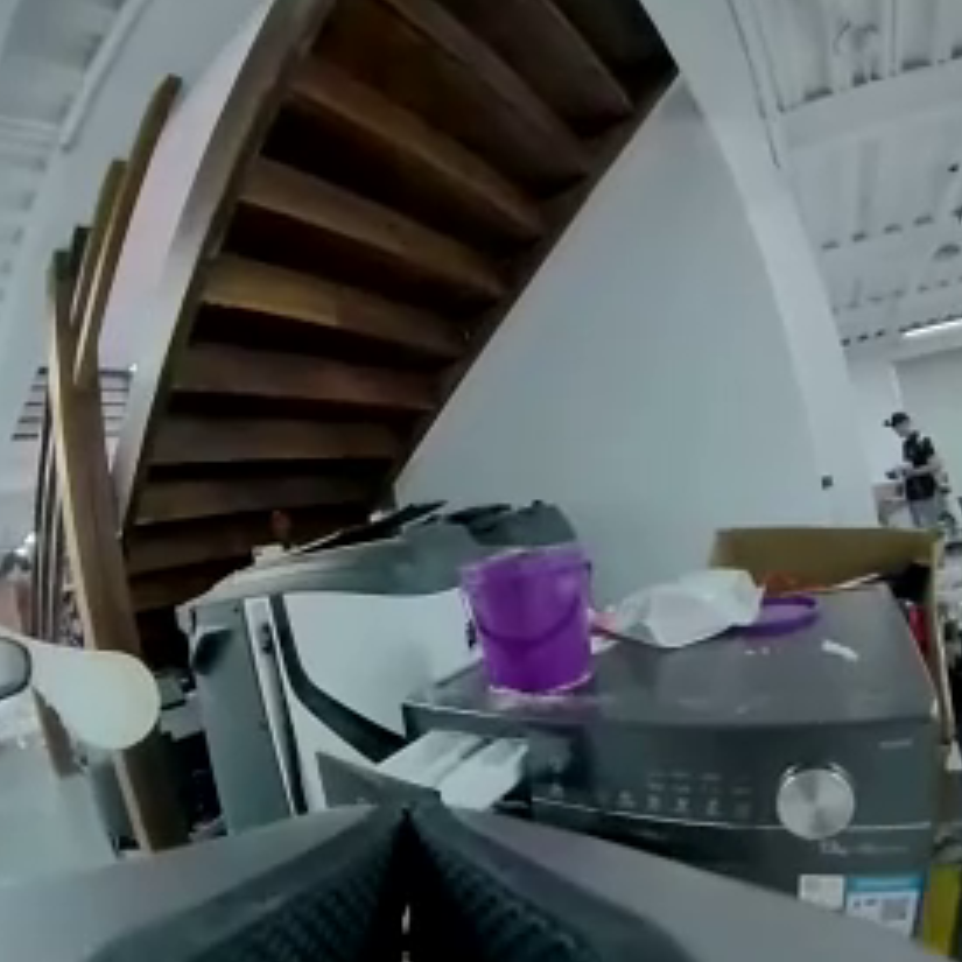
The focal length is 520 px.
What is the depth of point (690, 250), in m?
1.548
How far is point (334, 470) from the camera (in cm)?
235.8
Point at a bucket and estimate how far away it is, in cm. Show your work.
Position in the image: (526, 596)
Edges: (477, 619), (589, 619)
Apparent span = 589 − 477 = 112 px
True span ≈ 13.8 cm
Distance from the camera = focal length × true span ÷ apparent span = 520 × 13.8 ÷ 112 = 64.1 cm
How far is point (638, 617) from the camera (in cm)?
71.8
